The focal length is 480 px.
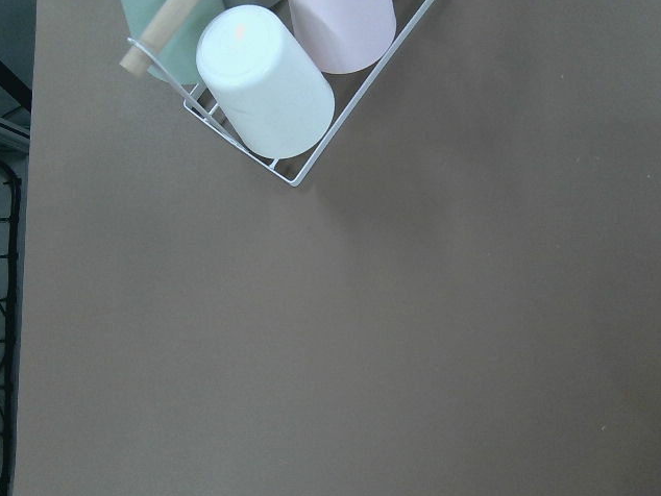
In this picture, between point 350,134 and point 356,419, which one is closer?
point 356,419

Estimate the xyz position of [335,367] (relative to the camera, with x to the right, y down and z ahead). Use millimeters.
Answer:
(4, 102, 413)

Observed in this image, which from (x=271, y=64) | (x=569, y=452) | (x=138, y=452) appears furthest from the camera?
(x=138, y=452)

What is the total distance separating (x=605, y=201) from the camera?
0.395 metres

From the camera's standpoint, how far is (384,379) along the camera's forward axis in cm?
40.6

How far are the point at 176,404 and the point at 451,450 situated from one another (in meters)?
0.240

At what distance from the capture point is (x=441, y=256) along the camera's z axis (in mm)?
410

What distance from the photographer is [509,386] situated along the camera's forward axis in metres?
0.390

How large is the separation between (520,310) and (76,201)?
1.373 feet

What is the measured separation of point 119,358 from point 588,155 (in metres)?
0.447

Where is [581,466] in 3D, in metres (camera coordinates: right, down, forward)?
(0.195, 0.170, 0.376)

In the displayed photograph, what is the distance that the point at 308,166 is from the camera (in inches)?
16.99

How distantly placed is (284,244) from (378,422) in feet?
0.565

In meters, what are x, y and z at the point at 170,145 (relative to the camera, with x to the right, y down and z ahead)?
(-0.152, -0.097, 0.461)

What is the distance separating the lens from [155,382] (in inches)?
17.19

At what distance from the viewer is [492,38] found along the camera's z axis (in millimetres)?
424

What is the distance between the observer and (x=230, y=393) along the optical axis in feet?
1.394

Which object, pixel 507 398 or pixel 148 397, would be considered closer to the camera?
pixel 507 398

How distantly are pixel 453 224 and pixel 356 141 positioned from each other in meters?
0.113

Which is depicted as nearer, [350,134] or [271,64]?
[271,64]

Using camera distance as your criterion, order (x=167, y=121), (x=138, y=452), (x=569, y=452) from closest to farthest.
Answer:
(x=569, y=452) → (x=138, y=452) → (x=167, y=121)

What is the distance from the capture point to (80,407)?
44.5 cm

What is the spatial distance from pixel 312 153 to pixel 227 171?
3.17 inches
